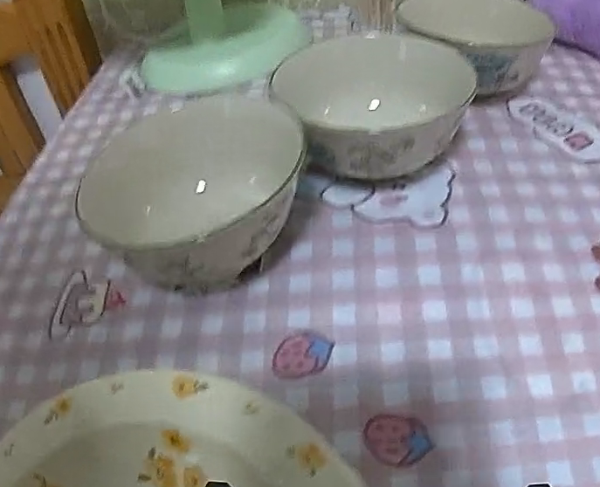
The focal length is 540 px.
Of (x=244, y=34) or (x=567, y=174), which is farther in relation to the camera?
(x=244, y=34)

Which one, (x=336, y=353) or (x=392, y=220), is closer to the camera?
(x=336, y=353)

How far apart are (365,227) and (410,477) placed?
0.517 ft

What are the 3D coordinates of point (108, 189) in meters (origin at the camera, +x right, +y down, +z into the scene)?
(-0.110, -0.034, 0.296)

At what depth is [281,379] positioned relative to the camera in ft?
0.865

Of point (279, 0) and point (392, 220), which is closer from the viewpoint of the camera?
point (392, 220)

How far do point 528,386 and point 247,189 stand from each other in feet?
0.628

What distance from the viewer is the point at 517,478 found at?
209 mm

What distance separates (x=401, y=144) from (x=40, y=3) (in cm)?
51.0

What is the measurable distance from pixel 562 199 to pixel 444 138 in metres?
0.096

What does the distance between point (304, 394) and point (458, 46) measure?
256 mm

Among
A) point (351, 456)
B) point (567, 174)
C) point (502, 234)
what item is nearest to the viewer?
point (351, 456)

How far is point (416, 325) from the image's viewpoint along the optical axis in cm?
27.4

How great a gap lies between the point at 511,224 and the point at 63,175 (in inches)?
13.73

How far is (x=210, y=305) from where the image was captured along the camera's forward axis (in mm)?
303

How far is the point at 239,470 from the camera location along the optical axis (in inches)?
7.78

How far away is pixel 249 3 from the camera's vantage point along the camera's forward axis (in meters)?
0.588

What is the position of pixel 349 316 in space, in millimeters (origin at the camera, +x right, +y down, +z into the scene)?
(26, 39, 283)

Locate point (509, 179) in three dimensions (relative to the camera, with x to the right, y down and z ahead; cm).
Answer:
(13.9, -4.8, 34.5)

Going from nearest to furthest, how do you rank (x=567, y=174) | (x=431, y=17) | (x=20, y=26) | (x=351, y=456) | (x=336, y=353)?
1. (x=351, y=456)
2. (x=336, y=353)
3. (x=567, y=174)
4. (x=431, y=17)
5. (x=20, y=26)

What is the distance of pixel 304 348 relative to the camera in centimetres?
27.4

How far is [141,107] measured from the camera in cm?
47.7

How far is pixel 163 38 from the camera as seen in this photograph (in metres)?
0.537
